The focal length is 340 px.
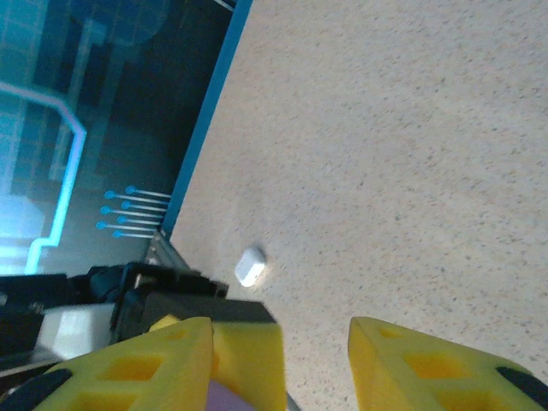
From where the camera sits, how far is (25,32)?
0.52m

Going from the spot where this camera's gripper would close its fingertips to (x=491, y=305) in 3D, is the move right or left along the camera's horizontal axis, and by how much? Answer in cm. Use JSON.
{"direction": "right", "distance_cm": 19.4}

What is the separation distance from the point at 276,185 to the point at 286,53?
0.22 m

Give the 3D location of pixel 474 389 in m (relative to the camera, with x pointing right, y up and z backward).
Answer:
(0.034, -0.031, -0.057)

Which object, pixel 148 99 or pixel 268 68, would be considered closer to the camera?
pixel 268 68

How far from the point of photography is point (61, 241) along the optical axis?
0.69 m

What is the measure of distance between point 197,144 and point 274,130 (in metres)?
0.25

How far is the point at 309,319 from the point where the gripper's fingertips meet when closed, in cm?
37.1

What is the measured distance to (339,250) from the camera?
42.4 cm

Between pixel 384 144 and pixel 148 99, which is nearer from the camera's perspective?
pixel 384 144

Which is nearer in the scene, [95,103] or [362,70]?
[362,70]

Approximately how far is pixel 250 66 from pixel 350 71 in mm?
236

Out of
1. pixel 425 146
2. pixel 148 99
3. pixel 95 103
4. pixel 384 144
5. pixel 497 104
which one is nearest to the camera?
pixel 497 104

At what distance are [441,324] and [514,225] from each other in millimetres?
115

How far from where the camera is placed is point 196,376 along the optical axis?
3.05 inches

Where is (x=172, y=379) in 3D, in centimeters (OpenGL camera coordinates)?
(-1.9, -3.2, -6.2)

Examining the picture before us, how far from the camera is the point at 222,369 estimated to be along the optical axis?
0.12 m

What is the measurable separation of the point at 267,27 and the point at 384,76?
0.931 feet

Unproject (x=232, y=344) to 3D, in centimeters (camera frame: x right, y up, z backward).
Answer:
(-1.6, -5.0, -12.3)

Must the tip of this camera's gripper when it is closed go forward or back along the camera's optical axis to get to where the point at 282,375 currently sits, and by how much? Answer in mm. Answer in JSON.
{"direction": "forward", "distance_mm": 35}

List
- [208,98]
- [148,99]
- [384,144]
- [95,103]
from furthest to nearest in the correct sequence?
[208,98] → [148,99] → [95,103] → [384,144]

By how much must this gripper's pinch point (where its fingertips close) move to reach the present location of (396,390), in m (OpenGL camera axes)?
(0.020, 0.002, 0.034)

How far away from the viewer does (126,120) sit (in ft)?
2.19

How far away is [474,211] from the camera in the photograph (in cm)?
31.9

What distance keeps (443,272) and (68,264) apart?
2.386ft

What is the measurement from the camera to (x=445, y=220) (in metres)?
0.34

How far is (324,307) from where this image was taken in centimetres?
42.8
